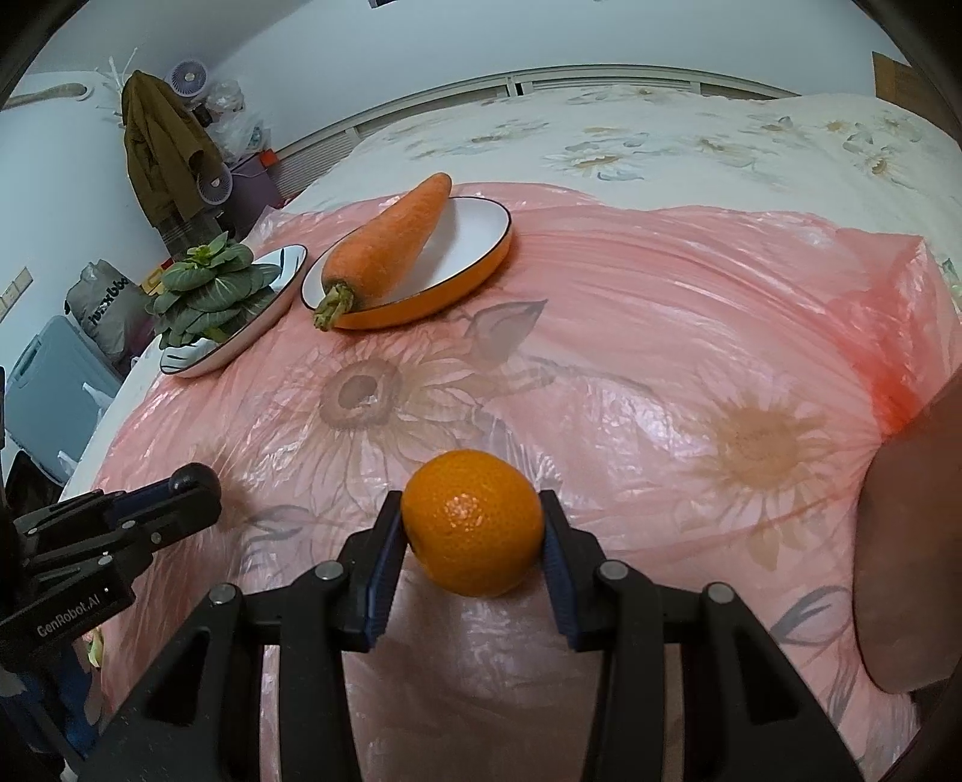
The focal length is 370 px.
(1) what is distance of the orange near 469,509 to the camera
Roughly is fine.
Solution: 9 cm
(2) I'm curious how wide the orange near 469,509 is. Roughly is fine.
Solution: 4 cm
